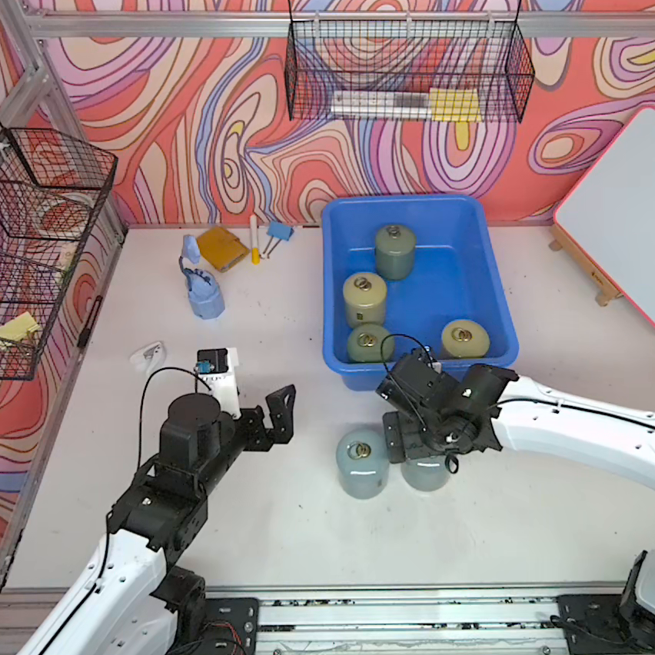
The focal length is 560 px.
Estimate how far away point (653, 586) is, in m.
0.607
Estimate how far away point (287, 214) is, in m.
1.243
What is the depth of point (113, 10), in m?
0.906
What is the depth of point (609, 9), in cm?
91.9
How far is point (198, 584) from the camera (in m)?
0.671
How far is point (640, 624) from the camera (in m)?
0.651
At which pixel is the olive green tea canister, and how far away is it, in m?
(364, 294), 1.000 m
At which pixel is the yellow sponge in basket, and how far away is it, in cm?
(22, 325), 72.4 cm
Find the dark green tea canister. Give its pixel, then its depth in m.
(396, 244), 1.086 m
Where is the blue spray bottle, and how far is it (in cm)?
(204, 296), 102.3 cm
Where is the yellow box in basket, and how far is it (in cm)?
(447, 104), 83.6 cm
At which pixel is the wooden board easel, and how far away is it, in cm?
(606, 292), 106.8 cm
